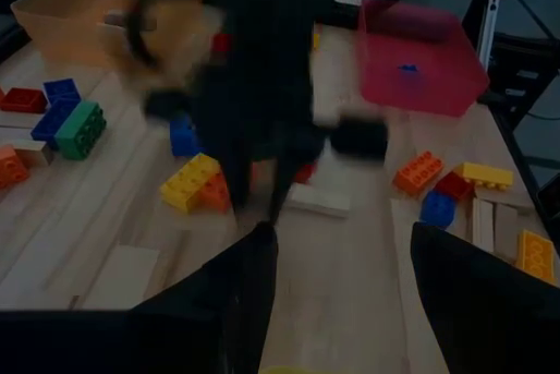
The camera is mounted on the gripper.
- Should you shift left or right to be lined up with the orange block @ 414,177?
- The orange block @ 414,177? right.
- Does the TCP fall short of the orange block @ 414,177 after 0.58 metres along its heading?
- no
